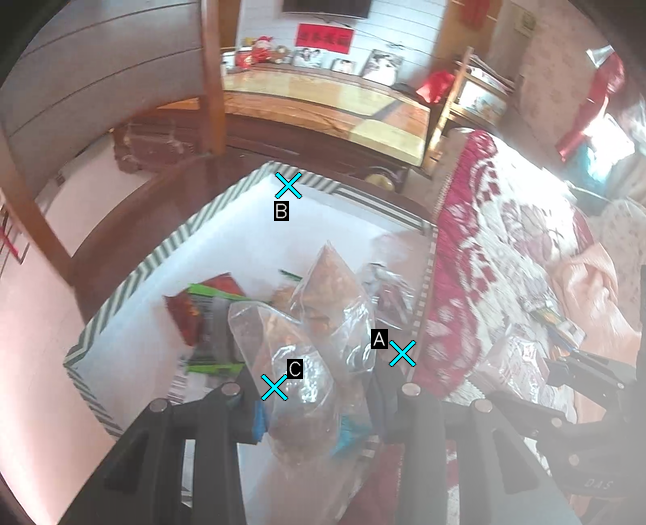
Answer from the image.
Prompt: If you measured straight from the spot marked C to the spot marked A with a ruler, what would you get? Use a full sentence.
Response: A straight line from the spot marked C to the spot marked A would be 118 millimetres long.

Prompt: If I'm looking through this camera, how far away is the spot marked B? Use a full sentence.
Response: The camera sees the spot marked B at a depth of 302 millimetres.

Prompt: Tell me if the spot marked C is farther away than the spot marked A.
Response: Nope

